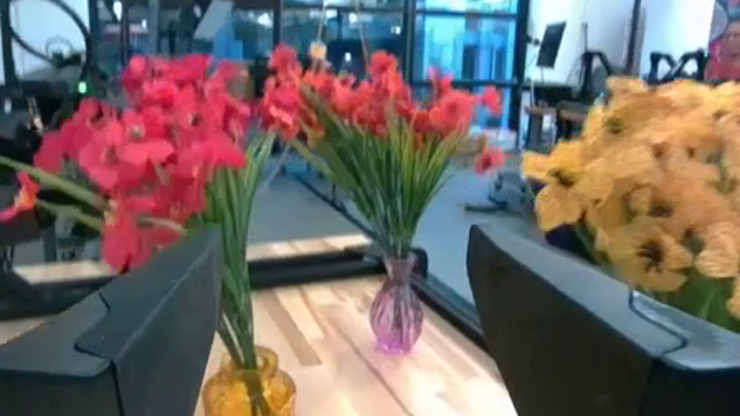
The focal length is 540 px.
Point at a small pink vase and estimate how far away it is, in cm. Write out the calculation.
Position in the image: (397, 314)
Opposite edges: (396, 258), (396, 354)
Size in the image = 354 - 258 = 96 px
Real size ≈ 10.9 cm
Depth = focal length * real size / size in the image = 540 * 10.9 / 96 = 61.3 cm
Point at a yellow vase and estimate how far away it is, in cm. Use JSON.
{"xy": [250, 397], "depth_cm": 40.1}
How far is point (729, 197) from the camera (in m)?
0.214
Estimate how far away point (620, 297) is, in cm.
7.3
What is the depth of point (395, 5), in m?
4.621
